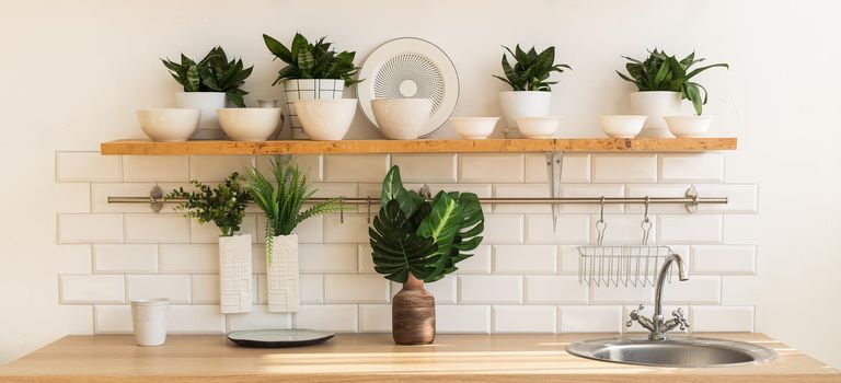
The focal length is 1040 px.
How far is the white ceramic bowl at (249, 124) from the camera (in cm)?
280.5
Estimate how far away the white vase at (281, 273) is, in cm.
298.8
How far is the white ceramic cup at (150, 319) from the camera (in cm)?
286.1
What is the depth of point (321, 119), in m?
2.787
